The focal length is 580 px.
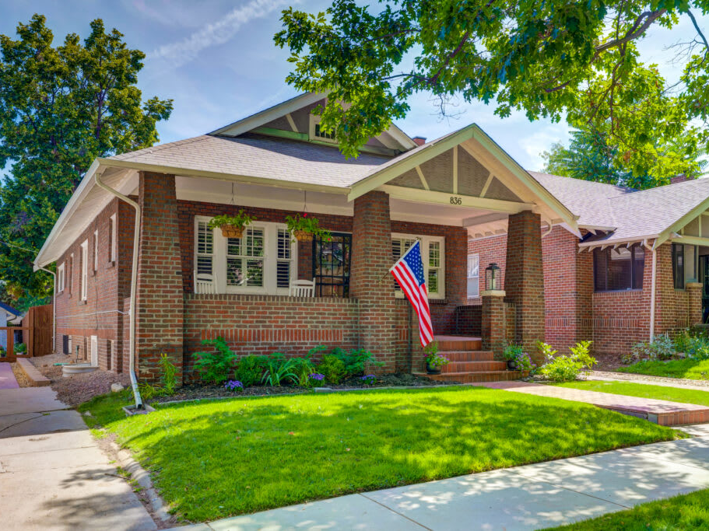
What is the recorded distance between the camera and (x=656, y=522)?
4367 millimetres

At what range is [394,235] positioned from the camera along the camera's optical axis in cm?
1611

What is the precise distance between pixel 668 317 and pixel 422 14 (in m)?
13.0

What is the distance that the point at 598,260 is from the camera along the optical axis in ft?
61.8

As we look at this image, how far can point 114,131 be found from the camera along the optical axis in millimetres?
30590

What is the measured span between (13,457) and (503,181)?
10900mm

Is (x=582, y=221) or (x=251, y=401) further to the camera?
(x=582, y=221)

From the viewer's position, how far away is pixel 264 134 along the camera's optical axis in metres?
14.5

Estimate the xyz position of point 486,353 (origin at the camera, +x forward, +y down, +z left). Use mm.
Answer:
(13068, 1984, -2968)

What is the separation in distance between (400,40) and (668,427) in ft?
23.1

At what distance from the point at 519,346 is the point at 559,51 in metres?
7.82

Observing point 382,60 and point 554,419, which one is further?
point 382,60

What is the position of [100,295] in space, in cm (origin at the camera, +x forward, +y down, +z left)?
(1365, 71, 597)

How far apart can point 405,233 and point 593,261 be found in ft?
23.0

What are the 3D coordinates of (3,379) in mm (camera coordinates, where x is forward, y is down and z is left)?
(14819, 2919, 8956)

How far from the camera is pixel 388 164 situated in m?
12.0

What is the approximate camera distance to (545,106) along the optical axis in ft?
38.9

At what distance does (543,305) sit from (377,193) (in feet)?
16.5

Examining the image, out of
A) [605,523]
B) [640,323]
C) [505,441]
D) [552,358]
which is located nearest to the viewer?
[605,523]

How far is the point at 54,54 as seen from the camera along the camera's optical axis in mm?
29301

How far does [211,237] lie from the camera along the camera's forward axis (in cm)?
1356

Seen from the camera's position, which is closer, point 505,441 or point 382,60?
point 505,441

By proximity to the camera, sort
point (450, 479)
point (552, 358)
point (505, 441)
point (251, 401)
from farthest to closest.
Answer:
point (552, 358) → point (251, 401) → point (505, 441) → point (450, 479)
